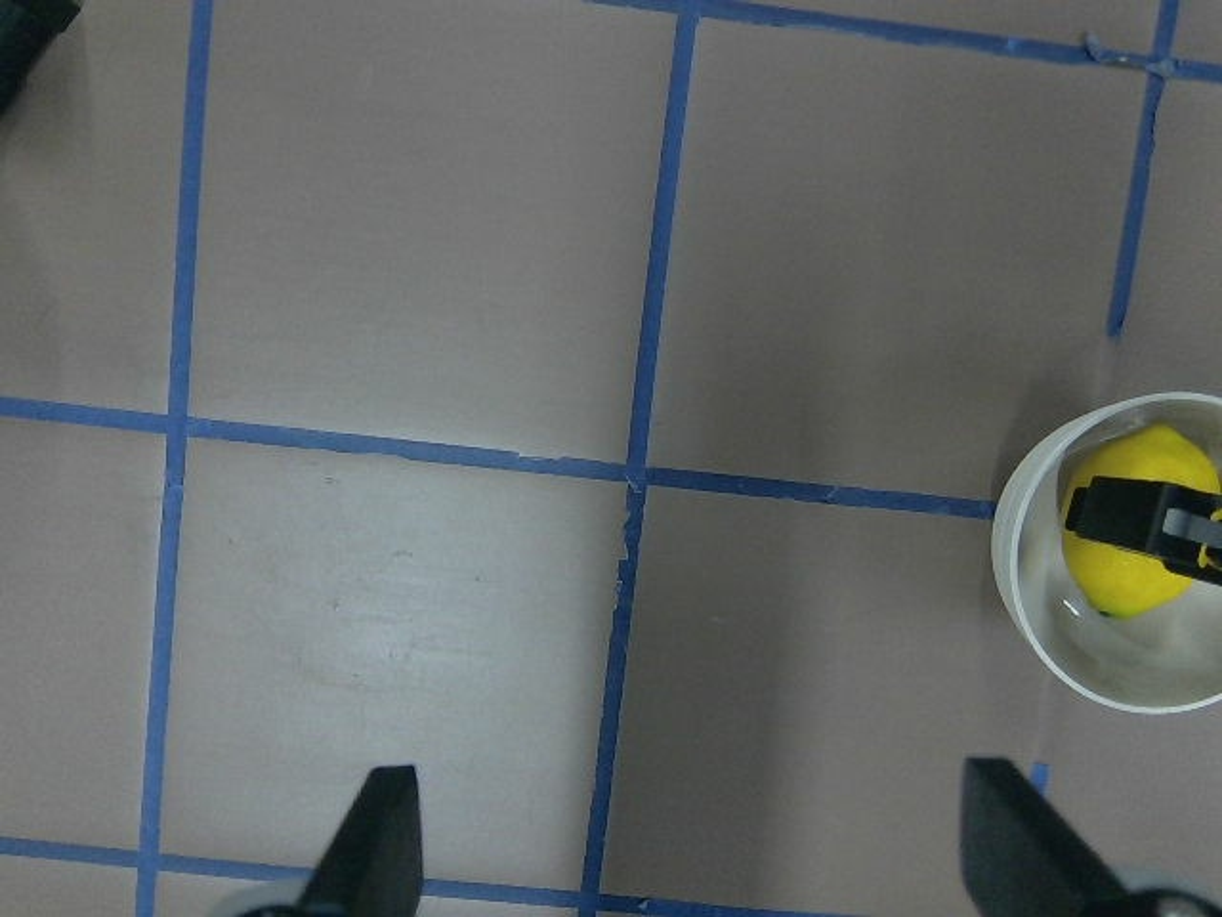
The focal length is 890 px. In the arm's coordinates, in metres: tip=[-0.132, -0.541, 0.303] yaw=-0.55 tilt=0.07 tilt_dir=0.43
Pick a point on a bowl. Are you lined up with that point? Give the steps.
Bowl: at (1156, 660)
Where the gripper would land: (622, 538)
Error right in the image ≈ 0.270 m
Error up in the image ≈ -0.064 m
Image right, in the arm's axes = (cos(yaw), sin(yaw)) = (cos(-0.55), sin(-0.55)) = (0.853, -0.523)
Image up, in the arm's axes = (-sin(yaw), cos(yaw)) = (0.523, 0.853)
Move = error right × image right + error up × image up = 0.270 × (0.853, -0.523) + (-0.064) × (0.523, 0.853) = (0.197, -0.196) m
Goal = tip + move = (-0.132, -0.541) + (0.197, -0.196) = (0.065, -0.737) m
Distance to move = √(0.197² + (-0.196)²) = 0.278 m
Lined up (within 0.02 m)? 0.278 ≥ 0.02, so no
